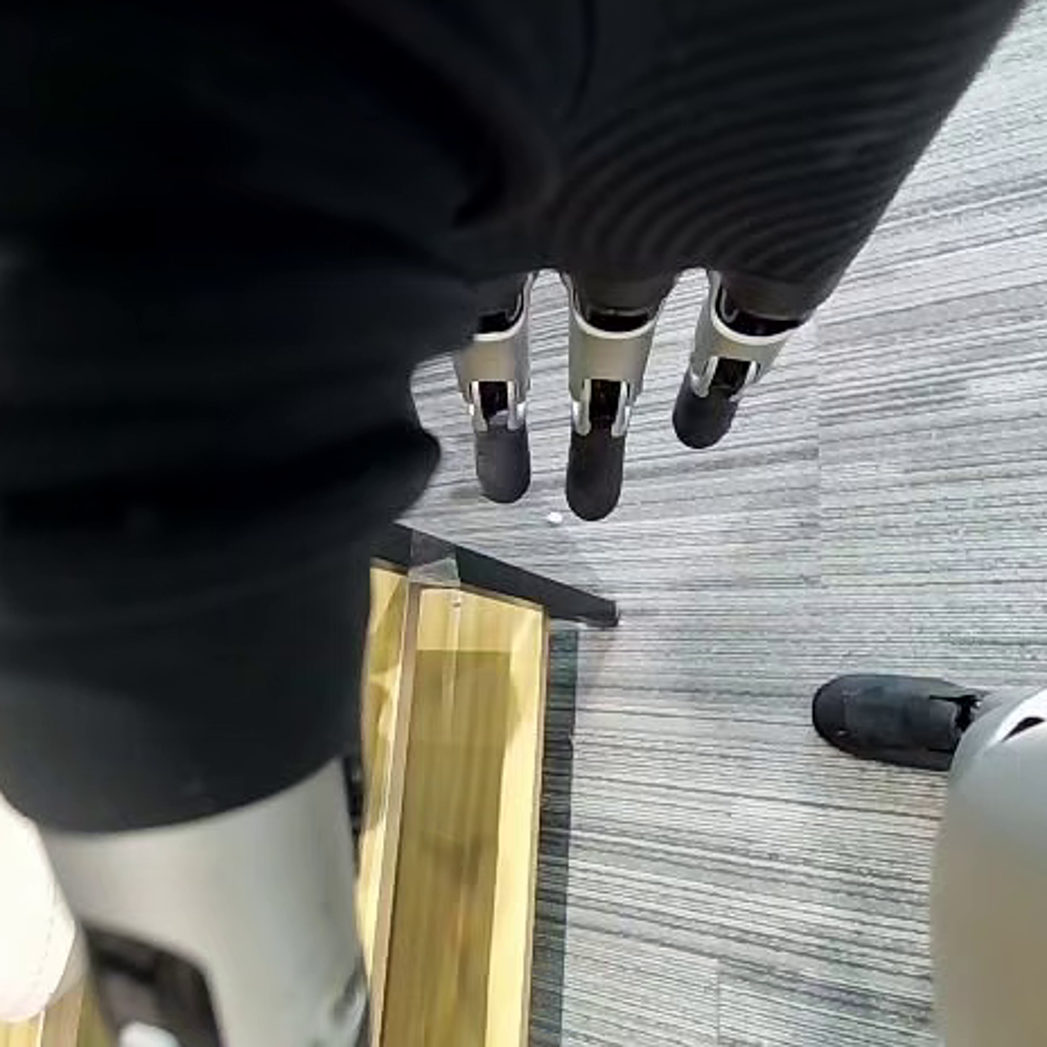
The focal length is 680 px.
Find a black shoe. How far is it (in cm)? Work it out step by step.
Position in the image: (908, 720)
Edges: (888, 761), (902, 678)
Size in pixels = sqrt((902 - 888)^2 + (761 - 678)^2) = 84 px
Real size ≈ 6.0 cm
Distance = focal length * real size / size in pixels = 680 * 6.0 / 84 = 48.6 cm
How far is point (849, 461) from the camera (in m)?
0.561
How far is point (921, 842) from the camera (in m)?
0.489
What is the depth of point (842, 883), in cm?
50.8
